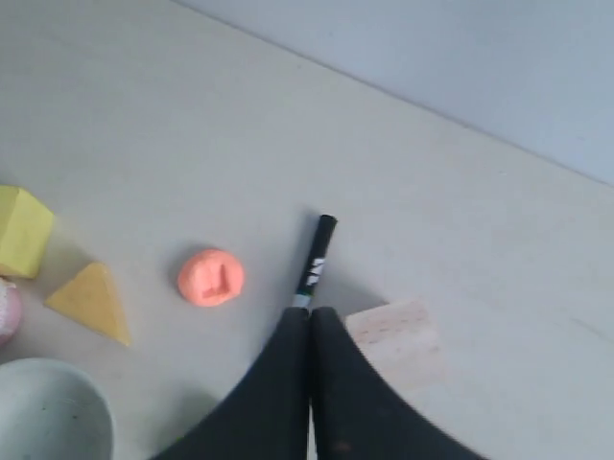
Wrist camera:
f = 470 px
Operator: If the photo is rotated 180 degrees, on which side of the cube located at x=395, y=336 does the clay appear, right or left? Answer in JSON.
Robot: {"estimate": "right"}
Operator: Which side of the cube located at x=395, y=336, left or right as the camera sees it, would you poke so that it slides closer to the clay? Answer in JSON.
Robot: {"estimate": "right"}
